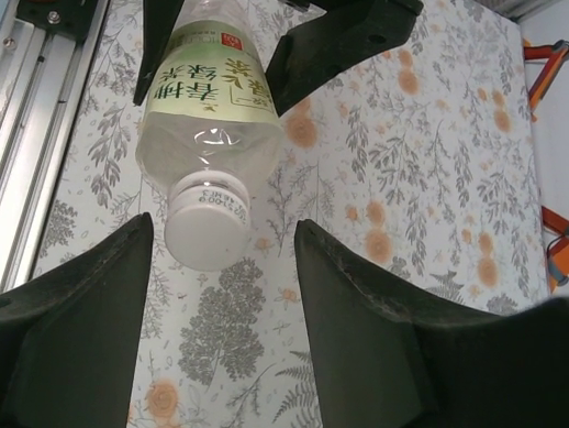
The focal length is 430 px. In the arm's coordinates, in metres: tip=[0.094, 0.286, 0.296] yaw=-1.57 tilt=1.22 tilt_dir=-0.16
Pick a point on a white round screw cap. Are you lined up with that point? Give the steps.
White round screw cap: pixel (207, 223)
Where the gripper would land if lowered vertically: (223, 227)
Error right in the image ≈ -0.007 m
Error up in the image ≈ 0.001 m
Image right, in the arm's axes = (cos(yaw), sin(yaw)) = (cos(-1.57), sin(-1.57)) = (0.001, -1.000)
Image up, in the arm's axes = (-sin(yaw), cos(yaw)) = (1.000, 0.001)
Move = error right × image right + error up × image up = -0.007 × (0.001, -1.000) + 0.001 × (1.000, 0.001) = (0.001, 0.007) m
New position = tip + move = (0.094, 0.286) + (0.001, 0.007) = (0.095, 0.293) m
Length of the move = √(0.001² + 0.007²) = 0.007 m
Lined up (within 0.02 m)? 0.007 < 0.02, so yes
